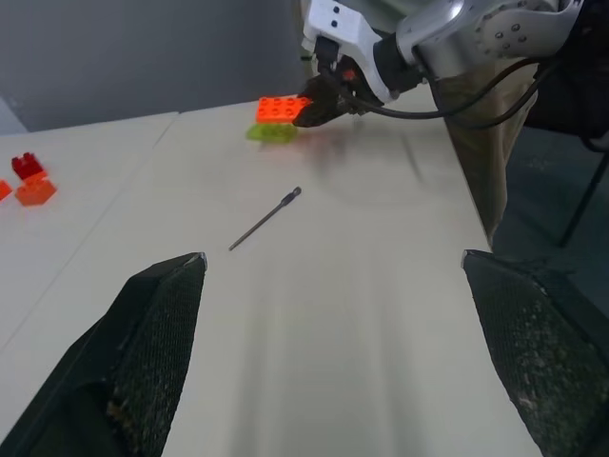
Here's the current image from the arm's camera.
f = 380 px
estimated depth of the green brick at x=271, y=132 (centimeters) = 47
the green brick at x=271, y=132 ↔ pixel x=254, y=346 distance (centimeters) = 30
pixel x=437, y=20 camera distance (centimeters) = 29
pixel x=343, y=415 observed depth (centimeters) = 21
farther of pixel x=290, y=151 and pixel x=254, y=346 = pixel x=290, y=151
sensor-to-pixel x=264, y=401 distance (centimeters) = 22
